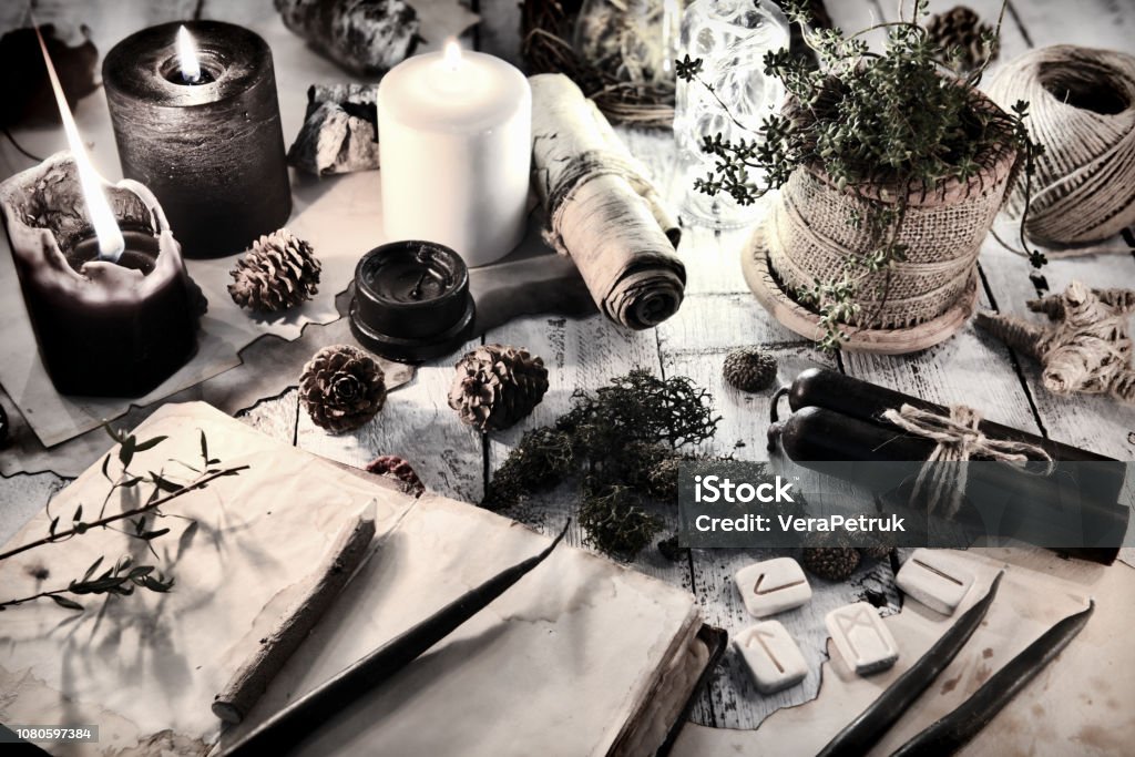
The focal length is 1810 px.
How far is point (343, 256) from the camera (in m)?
0.882
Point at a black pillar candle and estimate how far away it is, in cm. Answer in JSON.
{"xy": [202, 133], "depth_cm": 81.7}
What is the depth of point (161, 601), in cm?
69.2
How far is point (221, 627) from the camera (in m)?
0.686
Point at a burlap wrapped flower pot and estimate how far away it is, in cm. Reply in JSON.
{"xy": [891, 290], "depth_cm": 82.0}
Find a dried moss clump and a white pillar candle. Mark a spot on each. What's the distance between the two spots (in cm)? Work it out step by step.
Dried moss clump: pixel (611, 457), depth ~ 77.9 cm
White pillar candle: pixel (456, 151), depth ~ 82.9 cm
Difference across the image ~ 15.4 cm
Depth difference = 82.9 - 77.9 = 5.0 cm
Total distance = sqrt(difference across the image**2 + depth difference**2) = sqrt(15.4**2 + 5.0**2) = 16.2 cm
